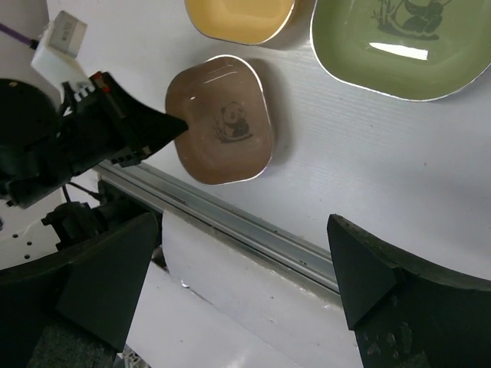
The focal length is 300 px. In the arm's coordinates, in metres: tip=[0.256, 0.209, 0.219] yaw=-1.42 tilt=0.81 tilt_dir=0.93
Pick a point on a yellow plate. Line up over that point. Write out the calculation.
Yellow plate: pixel (248, 22)
Where the gripper would land: (367, 150)
Offset right in the image ~ -0.139 m
Offset up in the image ~ 0.127 m
Image right, in the arm's axes = (cos(yaw), sin(yaw)) = (cos(-1.42), sin(-1.42)) = (0.150, -0.989)
Image up, in the arm's axes = (-sin(yaw), cos(yaw)) = (0.989, 0.150)
Move = offset right * image right + offset up * image up = -0.139 * (0.150, -0.989) + 0.127 * (0.989, 0.150) = (0.105, 0.157) m
Goal = tip + move = (0.256, 0.209) + (0.105, 0.157) = (0.361, 0.366) m
Length of the move = sqrt(0.105**2 + 0.157**2) = 0.189 m
Lined up already (within 0.02 m)? 0.189 >= 0.02, so no
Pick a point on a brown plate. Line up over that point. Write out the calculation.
Brown plate: pixel (225, 147)
Where the gripper would land: (367, 150)
Offset right in the image ~ -0.180 m
Offset up in the image ~ -0.018 m
Image right, in the arm's axes = (cos(yaw), sin(yaw)) = (cos(-1.42), sin(-1.42)) = (0.150, -0.989)
Image up, in the arm's axes = (-sin(yaw), cos(yaw)) = (0.989, 0.150)
Move = offset right * image right + offset up * image up = -0.180 * (0.150, -0.989) + (-0.018) * (0.989, 0.150) = (-0.045, 0.175) m
Goal = tip + move = (0.256, 0.209) + (-0.045, 0.175) = (0.211, 0.384) m
Length of the move = sqrt((-0.045)**2 + 0.175**2) = 0.181 m
Lined up already (within 0.02 m)? 0.181 >= 0.02, so no
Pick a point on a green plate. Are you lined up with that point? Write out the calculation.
Green plate: pixel (415, 50)
Where the gripper would land: (367, 150)
Offset right in the image ~ 0.031 m
Offset up in the image ~ 0.091 m
Image right, in the arm's axes = (cos(yaw), sin(yaw)) = (cos(-1.42), sin(-1.42)) = (0.150, -0.989)
Image up, in the arm's axes = (-sin(yaw), cos(yaw)) = (0.989, 0.150)
Move = offset right * image right + offset up * image up = 0.031 * (0.150, -0.989) + 0.091 * (0.989, 0.150) = (0.095, -0.017) m
Goal = tip + move = (0.256, 0.209) + (0.095, -0.017) = (0.351, 0.192) m
Length of the move = sqrt(0.095**2 + (-0.017)**2) = 0.097 m
Lined up (within 0.02 m)? 0.097 >= 0.02, so no
